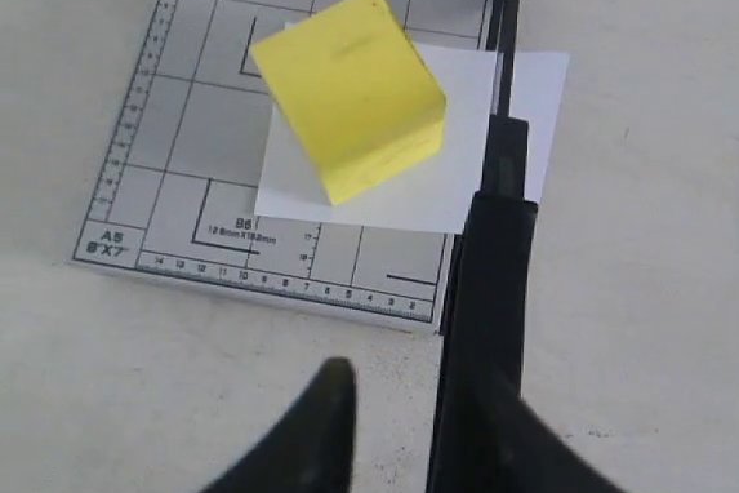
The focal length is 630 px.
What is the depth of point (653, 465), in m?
0.31
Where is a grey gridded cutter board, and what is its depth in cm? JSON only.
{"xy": [170, 220], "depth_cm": 30.3}
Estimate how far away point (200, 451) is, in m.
0.31
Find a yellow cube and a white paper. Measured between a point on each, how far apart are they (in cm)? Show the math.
Yellow cube: pixel (351, 84), depth ≈ 25.6 cm
White paper: pixel (428, 198), depth ≈ 30.5 cm
Offset across the image ≈ 5.4 cm
Depth offset = 30.5 - 25.6 = 4.9 cm
Total distance = √(offset across the image² + depth offset²) = √(5.4² + 4.9²) = 7.3 cm
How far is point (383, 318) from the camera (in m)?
0.29
